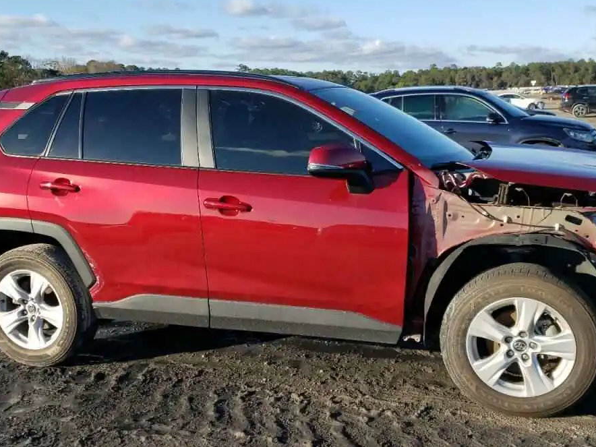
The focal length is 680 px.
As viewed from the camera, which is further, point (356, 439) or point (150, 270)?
point (150, 270)

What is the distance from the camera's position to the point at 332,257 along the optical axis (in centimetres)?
392

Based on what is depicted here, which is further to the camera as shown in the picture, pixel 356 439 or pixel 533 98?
pixel 533 98

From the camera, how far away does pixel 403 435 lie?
11.8ft

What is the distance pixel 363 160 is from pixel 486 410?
1595 millimetres

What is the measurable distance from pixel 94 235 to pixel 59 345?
32.2 inches

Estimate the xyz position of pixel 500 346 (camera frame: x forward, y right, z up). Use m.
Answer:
(3.75, 1.13, -0.69)

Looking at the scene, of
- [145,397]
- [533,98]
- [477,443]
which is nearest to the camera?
[477,443]

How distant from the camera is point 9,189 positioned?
4551 millimetres

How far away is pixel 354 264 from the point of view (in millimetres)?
3898

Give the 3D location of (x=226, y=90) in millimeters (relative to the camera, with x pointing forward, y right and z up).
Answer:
(4303, -455, 846)

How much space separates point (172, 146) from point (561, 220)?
238cm

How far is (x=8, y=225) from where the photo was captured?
14.9ft

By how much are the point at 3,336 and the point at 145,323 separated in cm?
114

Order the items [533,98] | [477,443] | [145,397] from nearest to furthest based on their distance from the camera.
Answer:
[477,443] → [145,397] → [533,98]

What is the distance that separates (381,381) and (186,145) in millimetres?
1940

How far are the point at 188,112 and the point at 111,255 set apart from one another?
1.04m

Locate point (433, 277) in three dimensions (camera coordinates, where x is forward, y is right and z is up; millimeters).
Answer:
(3829, 772, -306)

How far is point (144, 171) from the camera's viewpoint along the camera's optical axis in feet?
14.1

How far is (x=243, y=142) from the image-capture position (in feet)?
13.7

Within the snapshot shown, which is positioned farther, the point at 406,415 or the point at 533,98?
the point at 533,98

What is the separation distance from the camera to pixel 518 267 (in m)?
3.72

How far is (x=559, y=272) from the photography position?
374 cm
